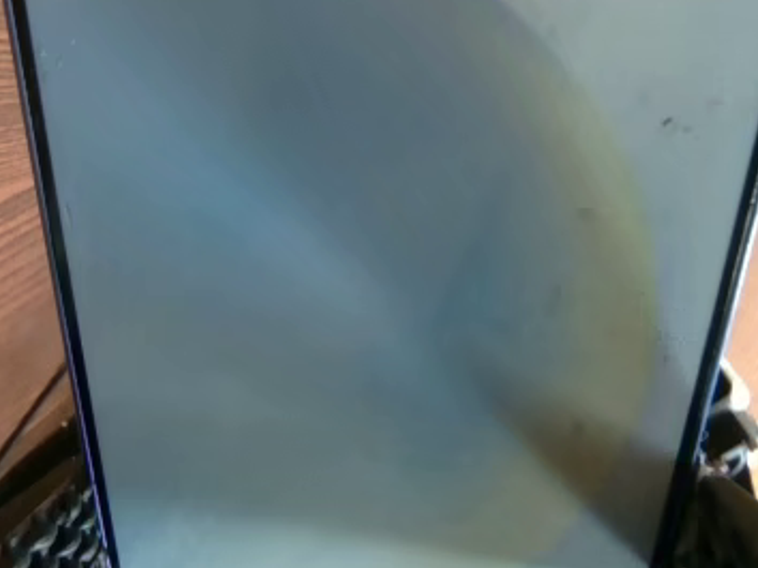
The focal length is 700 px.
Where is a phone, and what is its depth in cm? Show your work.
Position in the image: (405, 82)
Endpoints: (50, 250), (744, 250)
Size in pixels = 744 - 50 = 694 px
Actual size ~ 7.6 cm
Depth = focal length * actual size / size in pixels = 700 * 7.6 / 694 = 7.7 cm
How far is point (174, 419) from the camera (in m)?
0.09
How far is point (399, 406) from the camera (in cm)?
8.5
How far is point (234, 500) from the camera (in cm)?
9.1
